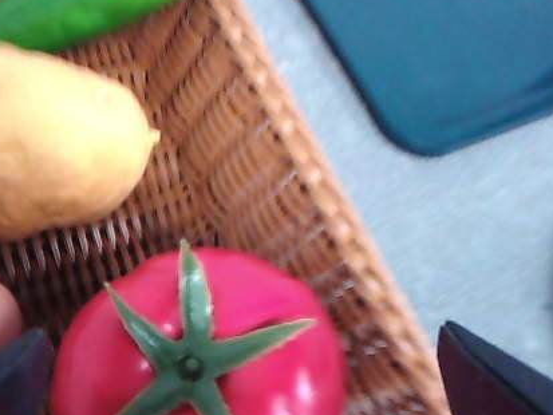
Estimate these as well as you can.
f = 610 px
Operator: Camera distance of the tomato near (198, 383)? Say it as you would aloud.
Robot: fifteen centimetres
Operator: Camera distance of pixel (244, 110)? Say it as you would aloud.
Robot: twenty-two centimetres
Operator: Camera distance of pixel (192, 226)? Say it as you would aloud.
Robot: twenty-four centimetres
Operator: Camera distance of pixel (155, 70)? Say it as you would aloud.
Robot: twenty-six centimetres
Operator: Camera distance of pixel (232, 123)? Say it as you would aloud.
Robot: twenty-two centimetres
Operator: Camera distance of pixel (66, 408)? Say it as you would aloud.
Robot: fifteen centimetres
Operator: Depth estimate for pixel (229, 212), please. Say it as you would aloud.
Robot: twenty-three centimetres
